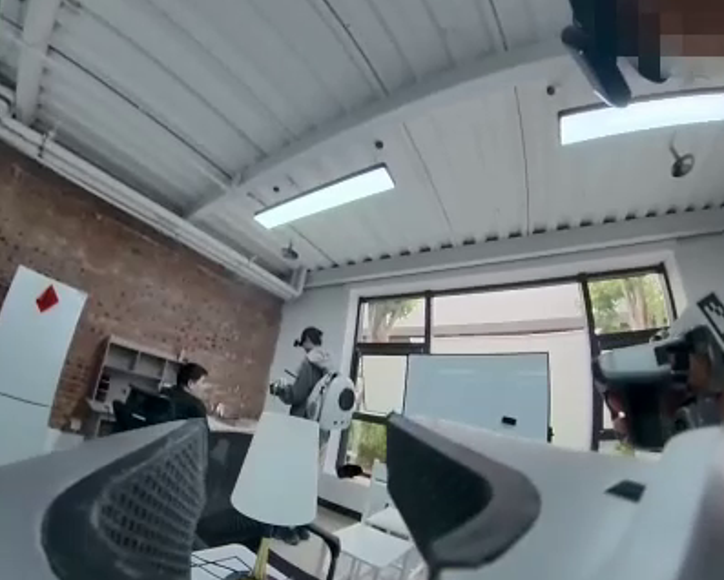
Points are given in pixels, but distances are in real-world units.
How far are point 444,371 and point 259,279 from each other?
233.8 centimetres

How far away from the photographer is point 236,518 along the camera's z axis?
2.711 ft

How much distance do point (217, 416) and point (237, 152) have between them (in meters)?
2.679

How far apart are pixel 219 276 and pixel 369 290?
1.867 m

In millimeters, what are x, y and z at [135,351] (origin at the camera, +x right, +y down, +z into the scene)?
(-2026, 587, 1933)

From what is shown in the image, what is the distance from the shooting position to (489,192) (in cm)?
221.9

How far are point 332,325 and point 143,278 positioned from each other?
7.458ft

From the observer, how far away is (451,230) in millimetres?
2747

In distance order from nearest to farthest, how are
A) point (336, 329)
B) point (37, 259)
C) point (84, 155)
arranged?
point (37, 259) → point (84, 155) → point (336, 329)

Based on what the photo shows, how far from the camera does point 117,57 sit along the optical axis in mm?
974

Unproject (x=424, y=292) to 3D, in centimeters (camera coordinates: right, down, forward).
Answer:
(74.8, 3.3, 339.8)

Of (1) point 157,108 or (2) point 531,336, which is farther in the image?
(2) point 531,336

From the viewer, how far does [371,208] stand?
2.527 m

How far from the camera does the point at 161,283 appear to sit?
7.544ft

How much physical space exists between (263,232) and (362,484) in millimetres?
2914

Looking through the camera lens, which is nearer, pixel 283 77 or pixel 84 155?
pixel 283 77

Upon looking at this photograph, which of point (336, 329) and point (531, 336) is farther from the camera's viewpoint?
point (336, 329)

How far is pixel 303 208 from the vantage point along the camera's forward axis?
6.504ft

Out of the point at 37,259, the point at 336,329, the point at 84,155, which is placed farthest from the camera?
the point at 336,329

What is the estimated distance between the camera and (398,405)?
3075 millimetres

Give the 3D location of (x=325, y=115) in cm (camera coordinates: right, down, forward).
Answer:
(-19.1, -114.7, 163.2)

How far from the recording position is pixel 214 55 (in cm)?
116.0

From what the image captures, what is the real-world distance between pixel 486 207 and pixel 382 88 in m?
1.399
